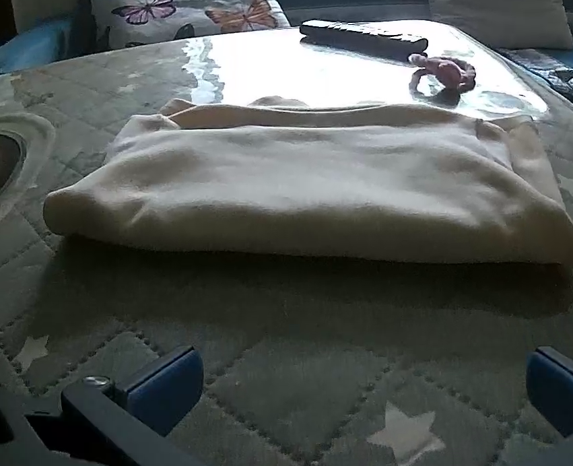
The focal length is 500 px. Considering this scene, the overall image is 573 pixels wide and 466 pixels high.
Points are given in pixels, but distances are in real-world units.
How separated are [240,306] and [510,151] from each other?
0.19 m

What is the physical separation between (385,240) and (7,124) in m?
0.43

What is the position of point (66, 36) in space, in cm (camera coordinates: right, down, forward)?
(-82.5, -70.1, 160.5)

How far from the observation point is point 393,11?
5.988 ft

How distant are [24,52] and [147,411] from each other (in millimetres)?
1589

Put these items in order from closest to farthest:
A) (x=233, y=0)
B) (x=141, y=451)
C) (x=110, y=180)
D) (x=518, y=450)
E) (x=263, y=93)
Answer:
(x=141, y=451)
(x=518, y=450)
(x=110, y=180)
(x=263, y=93)
(x=233, y=0)

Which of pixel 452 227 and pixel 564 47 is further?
pixel 564 47

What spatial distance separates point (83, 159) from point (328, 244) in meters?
0.23

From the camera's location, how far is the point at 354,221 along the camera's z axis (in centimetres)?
22.5

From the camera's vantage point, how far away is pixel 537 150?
0.951ft

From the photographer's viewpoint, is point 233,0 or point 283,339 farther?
point 233,0

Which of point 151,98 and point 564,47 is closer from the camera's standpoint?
point 151,98

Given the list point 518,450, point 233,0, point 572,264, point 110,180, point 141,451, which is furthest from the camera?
point 233,0

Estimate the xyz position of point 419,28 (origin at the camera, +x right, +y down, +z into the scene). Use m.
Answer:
(0.168, -0.271, 0.606)

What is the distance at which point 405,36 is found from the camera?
0.53 m

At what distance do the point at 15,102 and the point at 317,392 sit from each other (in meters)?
0.51

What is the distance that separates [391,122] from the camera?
319 millimetres

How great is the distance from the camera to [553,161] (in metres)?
0.31

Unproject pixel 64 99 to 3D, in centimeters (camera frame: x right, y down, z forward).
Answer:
(-24.1, -14.0, 48.7)

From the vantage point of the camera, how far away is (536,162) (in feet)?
0.92

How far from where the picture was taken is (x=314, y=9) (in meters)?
1.81

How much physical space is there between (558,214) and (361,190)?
0.10 meters

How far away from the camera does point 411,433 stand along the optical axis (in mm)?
163
